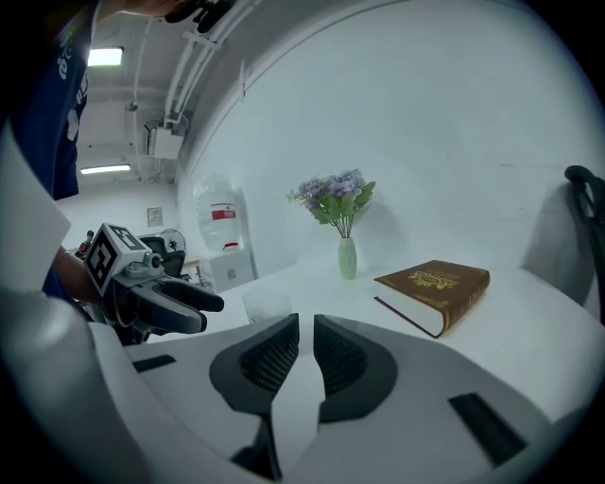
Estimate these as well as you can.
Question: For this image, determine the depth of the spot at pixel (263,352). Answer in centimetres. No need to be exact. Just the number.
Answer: 6

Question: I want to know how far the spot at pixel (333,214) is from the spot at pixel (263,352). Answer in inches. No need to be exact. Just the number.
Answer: 14

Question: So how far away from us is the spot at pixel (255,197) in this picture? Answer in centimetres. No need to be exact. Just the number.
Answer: 88

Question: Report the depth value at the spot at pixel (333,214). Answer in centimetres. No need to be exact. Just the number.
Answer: 38

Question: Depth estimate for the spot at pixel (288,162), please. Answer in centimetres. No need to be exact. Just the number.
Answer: 67

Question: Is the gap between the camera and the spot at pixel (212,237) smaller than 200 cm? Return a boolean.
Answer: true

